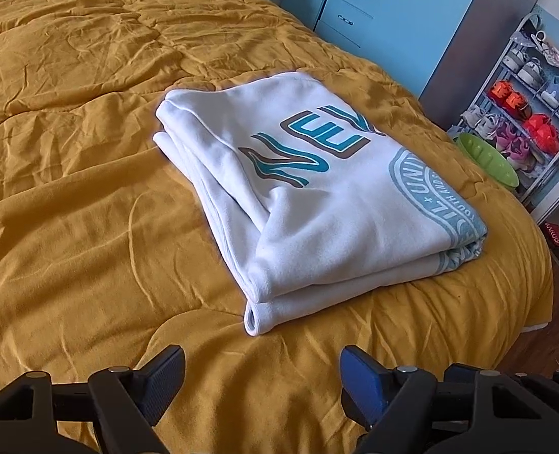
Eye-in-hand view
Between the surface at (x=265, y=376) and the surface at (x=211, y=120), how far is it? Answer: I get 23.1 cm.
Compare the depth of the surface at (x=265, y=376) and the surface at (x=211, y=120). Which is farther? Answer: That's the surface at (x=211, y=120).
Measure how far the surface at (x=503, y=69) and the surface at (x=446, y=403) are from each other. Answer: 184.5 cm
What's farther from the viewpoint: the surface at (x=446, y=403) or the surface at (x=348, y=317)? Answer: I think the surface at (x=348, y=317).
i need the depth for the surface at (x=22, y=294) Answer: Looks like 19.8 cm.
